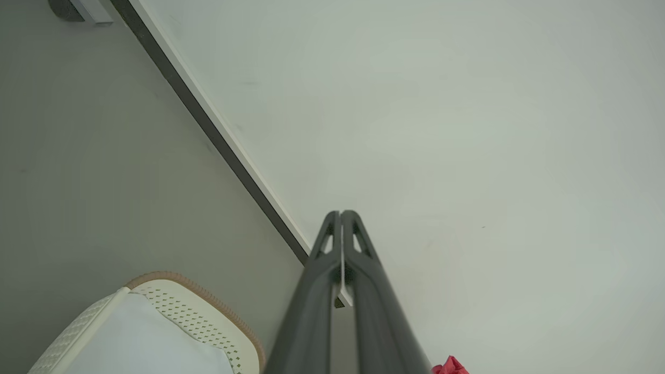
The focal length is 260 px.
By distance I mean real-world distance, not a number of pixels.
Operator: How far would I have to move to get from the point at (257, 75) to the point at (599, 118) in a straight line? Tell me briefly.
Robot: About 78.7 cm.
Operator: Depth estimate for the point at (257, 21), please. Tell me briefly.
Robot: Roughly 57.2 cm.
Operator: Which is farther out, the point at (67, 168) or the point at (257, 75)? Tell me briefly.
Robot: the point at (257, 75)
